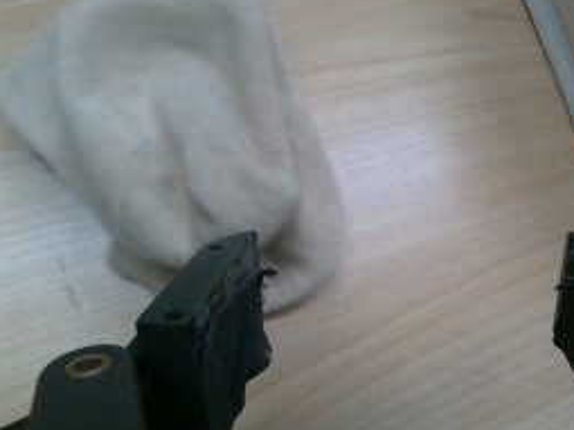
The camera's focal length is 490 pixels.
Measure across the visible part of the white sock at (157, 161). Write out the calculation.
True span ≈ 7.6 cm
Opposite edges: (77, 192), (303, 108)
Apparent span = √((303 − 77)² + (192 − 108)²) = 241 px
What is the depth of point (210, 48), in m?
0.138
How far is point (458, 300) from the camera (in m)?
0.178
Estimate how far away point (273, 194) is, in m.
0.125
